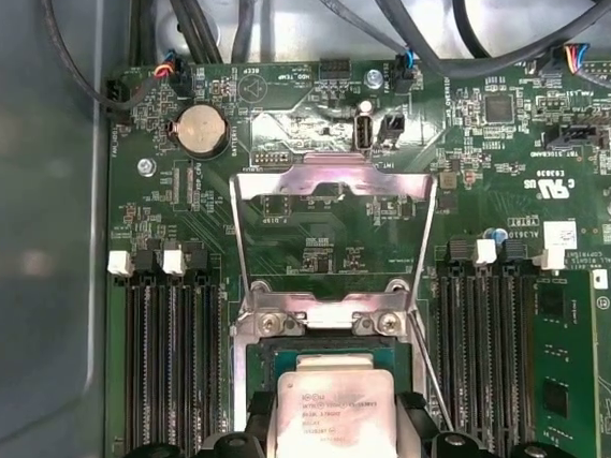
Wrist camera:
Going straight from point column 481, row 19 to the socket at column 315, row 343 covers 16 centimeters.
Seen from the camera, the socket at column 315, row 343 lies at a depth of 16 centimeters.
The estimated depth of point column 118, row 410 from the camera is 17 centimeters.
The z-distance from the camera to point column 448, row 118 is 18 centimeters.
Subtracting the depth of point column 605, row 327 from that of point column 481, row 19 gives 3 centimeters.
